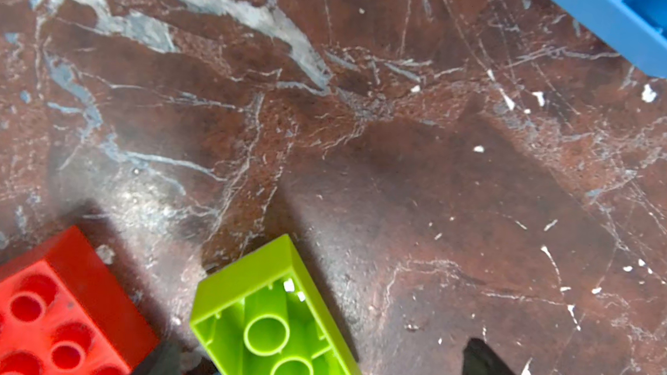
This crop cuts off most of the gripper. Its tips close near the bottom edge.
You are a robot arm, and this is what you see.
Is the studded red lego @ (45,336) positioned less than 3 cm from the arm's fingertips? (yes/no) Answer: No
Tell me the gap between the fingertips and the lime lego @ (285,357). Use cm. Just the number. Answer: 2.5
